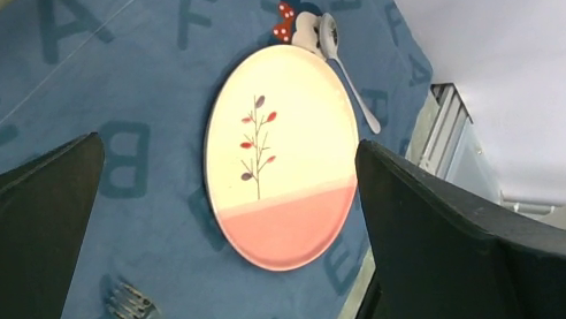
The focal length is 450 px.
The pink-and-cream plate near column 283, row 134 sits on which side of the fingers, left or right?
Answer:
Right, I think.
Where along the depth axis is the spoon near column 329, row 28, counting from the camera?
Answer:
48.2 centimeters from the camera.
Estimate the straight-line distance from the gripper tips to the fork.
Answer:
I estimate 22.5 centimeters.
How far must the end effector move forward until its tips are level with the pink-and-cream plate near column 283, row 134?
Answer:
16.4 centimeters more.
